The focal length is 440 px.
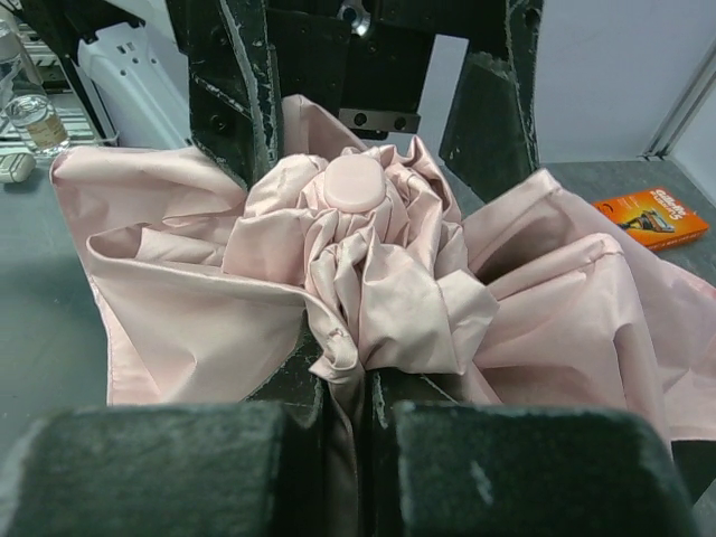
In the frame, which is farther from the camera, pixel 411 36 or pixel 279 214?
pixel 411 36

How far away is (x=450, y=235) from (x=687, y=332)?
103mm

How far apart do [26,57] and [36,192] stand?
0.700 feet

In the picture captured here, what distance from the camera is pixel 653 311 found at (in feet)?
0.48

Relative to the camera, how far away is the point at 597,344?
125 millimetres

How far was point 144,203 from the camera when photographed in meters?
0.15

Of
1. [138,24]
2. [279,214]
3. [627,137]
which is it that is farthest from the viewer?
[627,137]

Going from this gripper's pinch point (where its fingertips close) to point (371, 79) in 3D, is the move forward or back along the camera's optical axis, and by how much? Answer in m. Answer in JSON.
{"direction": "forward", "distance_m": 0.046}

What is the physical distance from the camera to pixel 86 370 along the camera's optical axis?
0.50 m

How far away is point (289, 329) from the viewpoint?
0.362 ft

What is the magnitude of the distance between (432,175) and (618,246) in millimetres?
61

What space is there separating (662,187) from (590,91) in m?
0.21

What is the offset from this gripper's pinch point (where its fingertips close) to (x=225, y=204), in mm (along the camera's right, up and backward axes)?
(-44, 41, -5)

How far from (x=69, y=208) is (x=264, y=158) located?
80mm

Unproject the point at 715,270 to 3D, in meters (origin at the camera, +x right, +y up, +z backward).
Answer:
(0.517, 0.000, -0.624)

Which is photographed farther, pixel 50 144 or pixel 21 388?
pixel 50 144

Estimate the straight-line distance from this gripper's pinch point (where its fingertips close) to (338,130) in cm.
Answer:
6.6

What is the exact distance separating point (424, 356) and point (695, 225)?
0.76 m

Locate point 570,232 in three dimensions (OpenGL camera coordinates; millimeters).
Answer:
(67, 12, -136)

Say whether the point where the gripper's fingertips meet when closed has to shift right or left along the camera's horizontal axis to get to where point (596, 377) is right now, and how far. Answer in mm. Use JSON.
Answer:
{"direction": "right", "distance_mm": 72}

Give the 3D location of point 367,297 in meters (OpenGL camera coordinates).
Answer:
(0.002, -0.005, -0.088)

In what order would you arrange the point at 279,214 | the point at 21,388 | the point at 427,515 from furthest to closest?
1. the point at 21,388
2. the point at 279,214
3. the point at 427,515

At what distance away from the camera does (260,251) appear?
0.11 m

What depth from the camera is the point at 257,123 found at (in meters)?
0.13

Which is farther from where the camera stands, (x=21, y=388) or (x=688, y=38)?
(x=688, y=38)

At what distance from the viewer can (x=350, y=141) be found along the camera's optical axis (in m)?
0.15

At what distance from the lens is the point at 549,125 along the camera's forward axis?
0.80 metres
